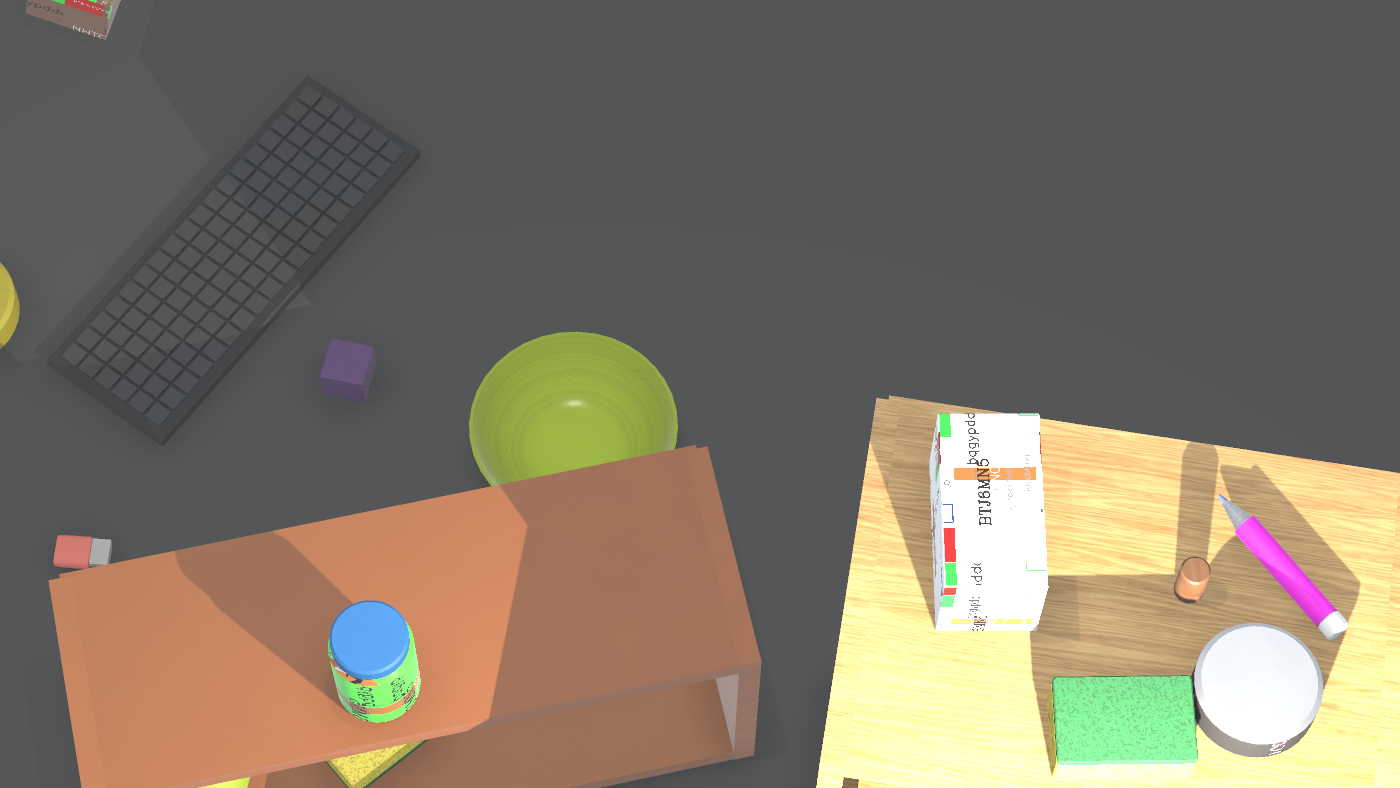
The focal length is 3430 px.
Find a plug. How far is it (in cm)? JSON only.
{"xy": [81, 552], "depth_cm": 290.8}
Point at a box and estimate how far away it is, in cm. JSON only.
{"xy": [988, 522], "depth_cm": 225.4}
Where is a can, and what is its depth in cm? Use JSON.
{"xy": [1256, 690], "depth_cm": 225.5}
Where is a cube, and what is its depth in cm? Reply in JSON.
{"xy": [348, 370], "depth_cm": 295.7}
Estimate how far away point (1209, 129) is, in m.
3.112
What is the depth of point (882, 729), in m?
2.277
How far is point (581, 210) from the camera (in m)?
3.069
